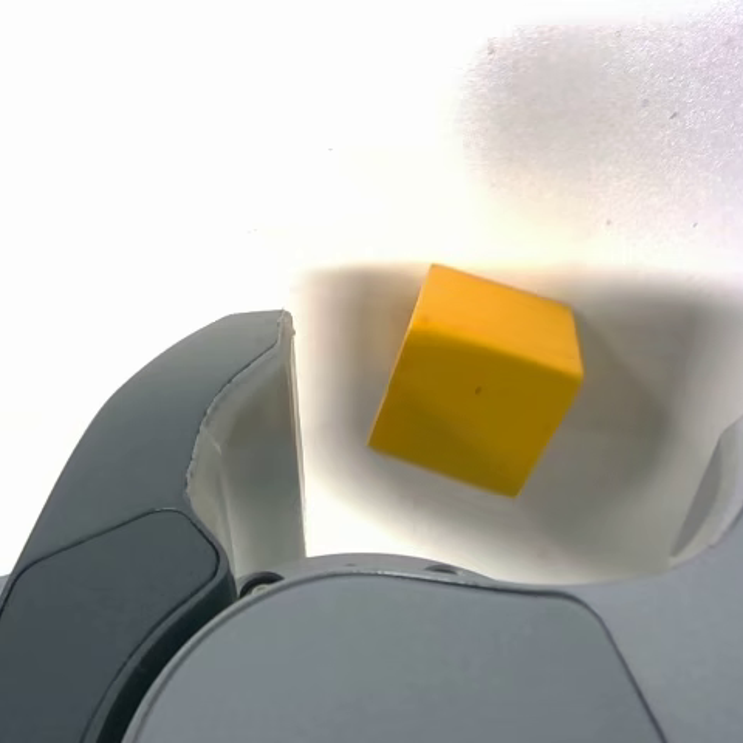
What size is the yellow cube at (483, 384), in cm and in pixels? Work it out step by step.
Physical span ~ 5.3 cm
Edge pixels: (452, 475), (517, 290)
Span in pixels = sqrt((517 - 452)**2 + (475 - 290)**2) = 196 px
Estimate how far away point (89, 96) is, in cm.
18.0
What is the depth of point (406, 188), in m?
0.164
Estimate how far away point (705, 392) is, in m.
0.165
